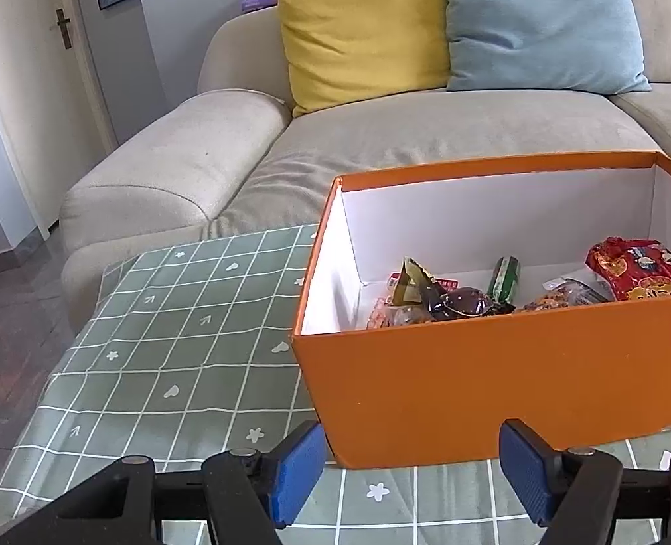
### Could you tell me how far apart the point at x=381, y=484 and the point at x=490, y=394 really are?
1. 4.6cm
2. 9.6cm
2.

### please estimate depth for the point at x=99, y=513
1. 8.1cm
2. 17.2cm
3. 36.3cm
1.

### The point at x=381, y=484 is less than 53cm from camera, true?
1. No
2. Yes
2.

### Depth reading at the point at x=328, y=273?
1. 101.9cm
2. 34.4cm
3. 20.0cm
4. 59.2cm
2.

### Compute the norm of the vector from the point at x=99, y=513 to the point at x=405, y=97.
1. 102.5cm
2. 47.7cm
1.

